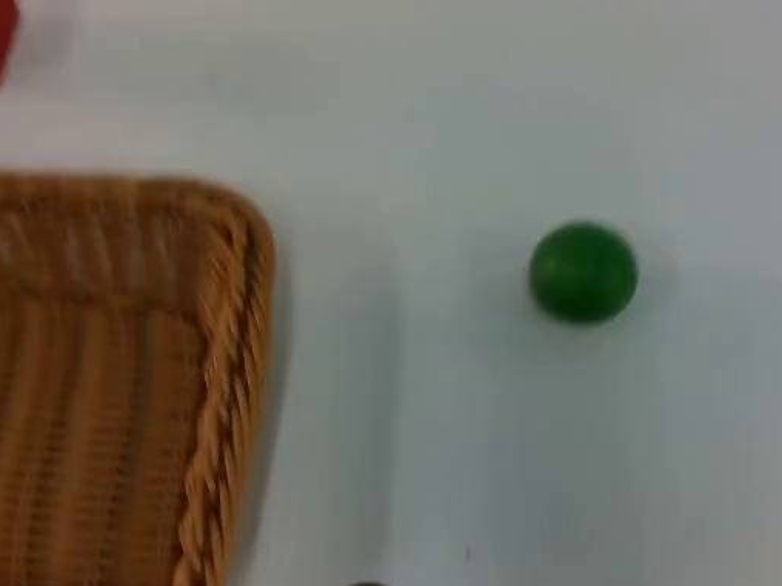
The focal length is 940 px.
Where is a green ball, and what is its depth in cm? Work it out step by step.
Position in the image: (584, 265)
Endpoints: (530, 273), (638, 273)
Span in pixels = 638 - 530 = 108 px
True span ≈ 4.3 cm
Depth = focal length * true span / span in pixels = 940 * 4.3 / 108 = 37.4 cm
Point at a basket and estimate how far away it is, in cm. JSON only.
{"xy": [108, 299], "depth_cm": 39.5}
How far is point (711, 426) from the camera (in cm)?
38.8
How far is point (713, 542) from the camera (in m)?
0.37
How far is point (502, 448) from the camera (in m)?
0.39
